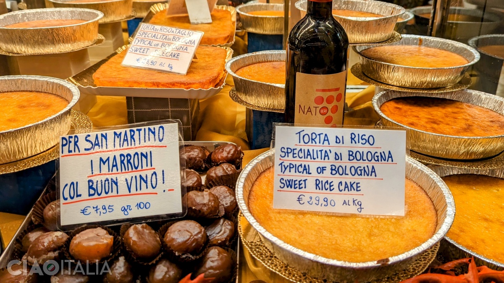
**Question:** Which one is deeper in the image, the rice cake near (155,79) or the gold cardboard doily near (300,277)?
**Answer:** The rice cake

